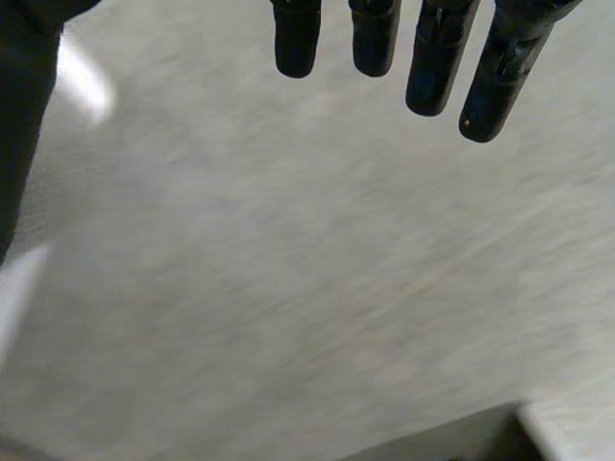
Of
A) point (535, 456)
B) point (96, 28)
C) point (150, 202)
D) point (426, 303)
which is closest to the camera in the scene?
point (96, 28)

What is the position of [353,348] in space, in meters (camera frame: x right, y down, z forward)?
(0.081, 0.211, 0.863)

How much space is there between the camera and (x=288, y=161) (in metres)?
0.640

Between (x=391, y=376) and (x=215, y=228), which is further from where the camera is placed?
(x=391, y=376)

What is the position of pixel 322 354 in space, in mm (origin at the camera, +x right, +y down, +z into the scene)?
(27, 221, 859)

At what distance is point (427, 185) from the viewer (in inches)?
27.47

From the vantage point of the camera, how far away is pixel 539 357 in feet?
3.165

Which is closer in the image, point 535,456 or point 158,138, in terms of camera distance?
point 158,138

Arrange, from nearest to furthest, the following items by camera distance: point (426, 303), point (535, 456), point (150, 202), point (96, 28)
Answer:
1. point (96, 28)
2. point (150, 202)
3. point (426, 303)
4. point (535, 456)

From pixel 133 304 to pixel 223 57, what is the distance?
39.5cm

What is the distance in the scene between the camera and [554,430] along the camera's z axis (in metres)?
1.068

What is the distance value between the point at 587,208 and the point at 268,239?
497 mm

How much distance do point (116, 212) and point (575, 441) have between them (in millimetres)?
1176

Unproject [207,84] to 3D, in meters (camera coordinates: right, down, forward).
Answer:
(-0.118, -0.171, 0.567)

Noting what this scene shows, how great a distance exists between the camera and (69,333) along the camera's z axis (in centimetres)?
73.9

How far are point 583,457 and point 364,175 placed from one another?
3.462ft

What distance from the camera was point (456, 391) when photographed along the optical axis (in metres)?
0.984

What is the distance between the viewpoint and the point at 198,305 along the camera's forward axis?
748 mm

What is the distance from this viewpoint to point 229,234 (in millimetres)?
686

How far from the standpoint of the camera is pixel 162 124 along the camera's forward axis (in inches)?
22.94

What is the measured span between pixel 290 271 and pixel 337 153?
0.656ft

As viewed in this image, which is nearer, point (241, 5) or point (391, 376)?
point (241, 5)

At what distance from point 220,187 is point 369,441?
69.4 cm
